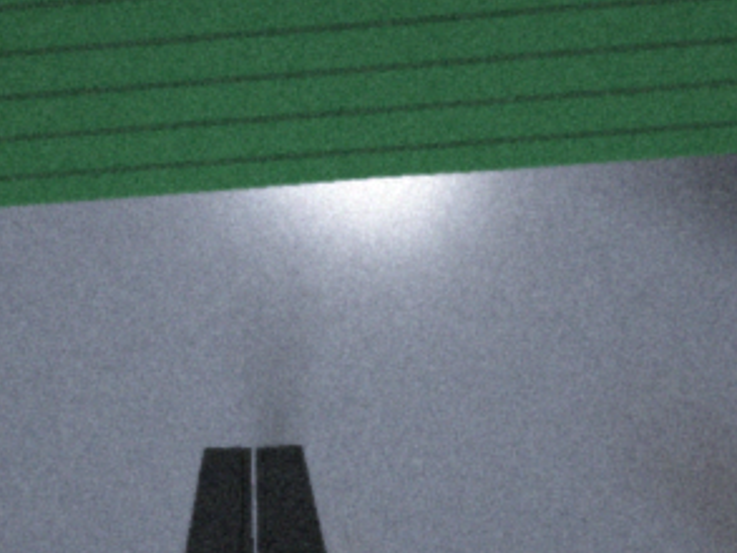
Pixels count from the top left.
What distance is the spot at column 549, row 126 from the camera at? Give it in m. Just the number. 0.46
Measure the straight-line distance from the spot at column 250, row 340 to the spot at column 710, row 149. Give it in m. Just the number. 1.08
how about the spot at column 56, row 373, is it farther than 0.68 m from the camera
Yes or no? yes
By what amount is the spot at column 733, row 473 deeper than the spot at column 305, row 315? Give it in m. Just the number. 0.37
What distance separates the spot at column 630, row 328 from the camera? Give it in m. Just the number. 1.55
how far away is the spot at column 710, row 149 from the camera in this shot
Give it in m. Just the number. 0.48
